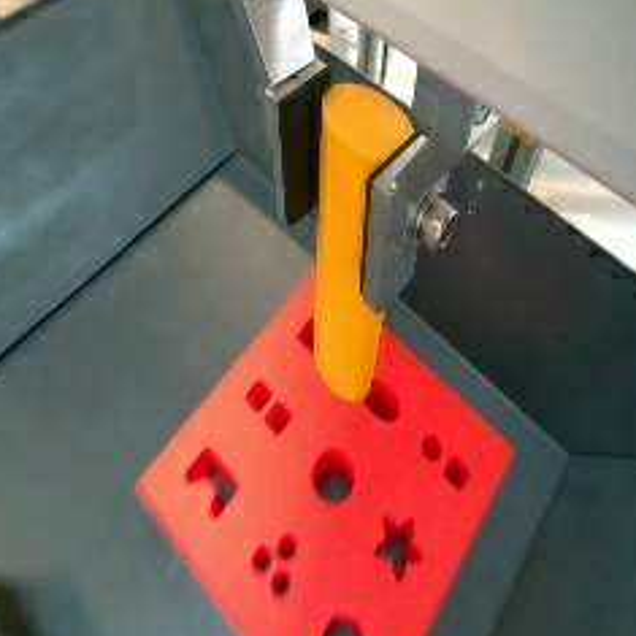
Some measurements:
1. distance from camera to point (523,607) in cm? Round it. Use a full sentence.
The camera sees point (523,607) at a depth of 34 cm.
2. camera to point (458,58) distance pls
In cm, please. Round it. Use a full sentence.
The distance from the camera to point (458,58) comes out to 7 cm.
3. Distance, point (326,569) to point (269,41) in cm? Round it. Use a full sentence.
The actual distance between point (326,569) and point (269,41) is close to 29 cm.
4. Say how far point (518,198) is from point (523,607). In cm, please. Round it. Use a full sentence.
The distance from point (518,198) to point (523,607) is 26 cm.
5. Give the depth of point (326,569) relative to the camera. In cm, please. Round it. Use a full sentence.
The camera is separated from point (326,569) by 32 cm.
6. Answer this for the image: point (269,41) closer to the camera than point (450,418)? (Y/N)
Y
